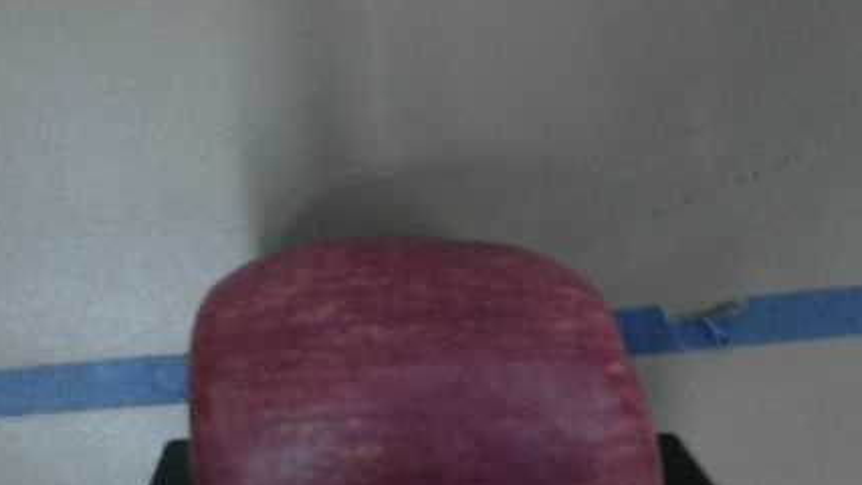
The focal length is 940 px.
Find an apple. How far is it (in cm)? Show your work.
Location: (422, 437)
Edge pixels: (192, 431), (653, 431)
Size in pixels = 653 - 192 = 461 px
Physical size ~ 6.5 cm
Distance from the camera = focal length * physical size / size in pixels = 940 * 6.5 / 461 = 13.3 cm
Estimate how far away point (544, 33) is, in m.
0.176
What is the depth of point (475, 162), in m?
0.180
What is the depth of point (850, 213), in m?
0.179
